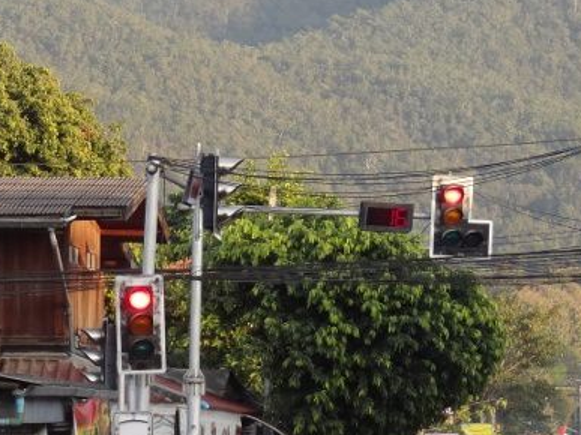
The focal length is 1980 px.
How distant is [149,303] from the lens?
26094 mm

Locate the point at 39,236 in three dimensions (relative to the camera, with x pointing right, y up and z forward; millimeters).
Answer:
(-4811, -363, 37881)

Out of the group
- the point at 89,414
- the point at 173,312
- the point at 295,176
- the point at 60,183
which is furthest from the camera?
the point at 173,312

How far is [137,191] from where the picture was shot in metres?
39.1

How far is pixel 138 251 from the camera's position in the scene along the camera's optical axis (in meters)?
52.2

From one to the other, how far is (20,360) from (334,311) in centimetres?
899

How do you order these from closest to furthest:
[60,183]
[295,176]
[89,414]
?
[89,414] < [60,183] < [295,176]

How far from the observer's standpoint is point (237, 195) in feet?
186

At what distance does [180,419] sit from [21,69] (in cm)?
2276

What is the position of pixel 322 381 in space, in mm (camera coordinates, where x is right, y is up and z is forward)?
(693, -3631, 43947)

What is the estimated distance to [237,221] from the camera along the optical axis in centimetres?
4573

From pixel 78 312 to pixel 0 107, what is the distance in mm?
18245

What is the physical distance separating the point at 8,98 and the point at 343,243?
16.1 m

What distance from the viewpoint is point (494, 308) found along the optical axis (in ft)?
154

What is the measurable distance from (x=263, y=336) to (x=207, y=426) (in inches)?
200

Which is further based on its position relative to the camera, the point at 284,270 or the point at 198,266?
the point at 284,270

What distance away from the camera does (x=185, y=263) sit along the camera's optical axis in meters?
58.4

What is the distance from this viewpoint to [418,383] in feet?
146

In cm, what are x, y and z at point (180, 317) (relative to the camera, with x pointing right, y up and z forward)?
(-327, -298, 5914)

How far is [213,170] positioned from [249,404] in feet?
63.2

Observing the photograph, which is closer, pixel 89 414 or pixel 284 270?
pixel 89 414

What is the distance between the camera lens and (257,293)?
145 feet

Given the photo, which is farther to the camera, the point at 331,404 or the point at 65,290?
the point at 331,404
